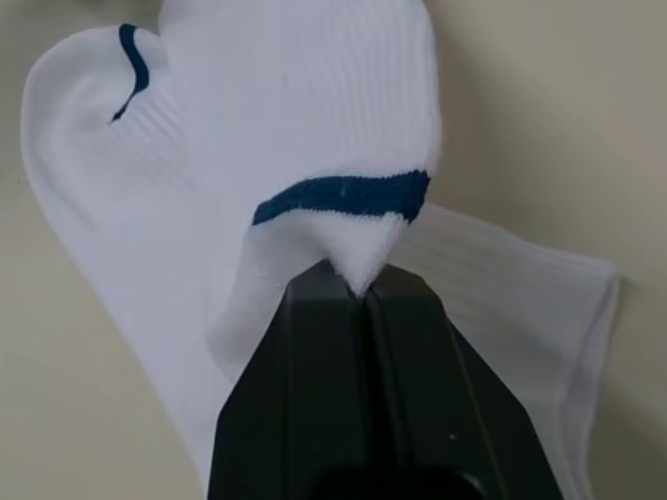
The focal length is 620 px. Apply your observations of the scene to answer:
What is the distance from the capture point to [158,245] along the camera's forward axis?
18.0cm

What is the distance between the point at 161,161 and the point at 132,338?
5.6cm

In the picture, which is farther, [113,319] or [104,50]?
[104,50]

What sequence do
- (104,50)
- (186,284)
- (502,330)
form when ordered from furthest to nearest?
(104,50), (186,284), (502,330)

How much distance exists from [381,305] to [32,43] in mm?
256

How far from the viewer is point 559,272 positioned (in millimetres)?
133

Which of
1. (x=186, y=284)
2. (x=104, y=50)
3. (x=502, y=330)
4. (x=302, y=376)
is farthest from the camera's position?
(x=104, y=50)

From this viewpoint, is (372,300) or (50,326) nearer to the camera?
(372,300)

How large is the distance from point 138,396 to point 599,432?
0.367ft

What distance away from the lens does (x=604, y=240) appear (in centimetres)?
13.4

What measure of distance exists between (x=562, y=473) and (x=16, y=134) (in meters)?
0.230

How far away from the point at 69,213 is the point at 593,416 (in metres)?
0.166

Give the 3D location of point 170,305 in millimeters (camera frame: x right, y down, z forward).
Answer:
(-45, 15, 169)

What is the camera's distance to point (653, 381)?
0.121 m

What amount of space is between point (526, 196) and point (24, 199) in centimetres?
17.9

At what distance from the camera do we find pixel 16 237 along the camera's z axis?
0.714 ft

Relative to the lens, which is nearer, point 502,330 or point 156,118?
point 502,330

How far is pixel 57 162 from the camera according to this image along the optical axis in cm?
21.3

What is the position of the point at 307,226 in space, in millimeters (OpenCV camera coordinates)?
(-4, -4, 98)

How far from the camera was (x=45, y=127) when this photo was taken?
0.220 meters

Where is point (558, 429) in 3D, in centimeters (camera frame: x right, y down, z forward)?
(4.2, 3.3, 12.0)

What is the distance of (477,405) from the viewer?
6.7cm

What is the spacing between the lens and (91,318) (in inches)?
7.31
